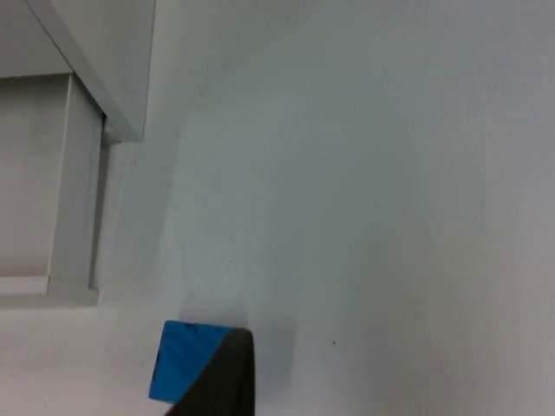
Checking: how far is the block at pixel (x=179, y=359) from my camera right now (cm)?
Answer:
Approx. 33.7 centimetres
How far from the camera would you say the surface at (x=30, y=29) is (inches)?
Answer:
Approx. 13.2 inches
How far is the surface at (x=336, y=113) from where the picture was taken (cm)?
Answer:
Approx. 45.9 centimetres
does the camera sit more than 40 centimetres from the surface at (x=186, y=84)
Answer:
Yes
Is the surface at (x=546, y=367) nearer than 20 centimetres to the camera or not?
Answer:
No
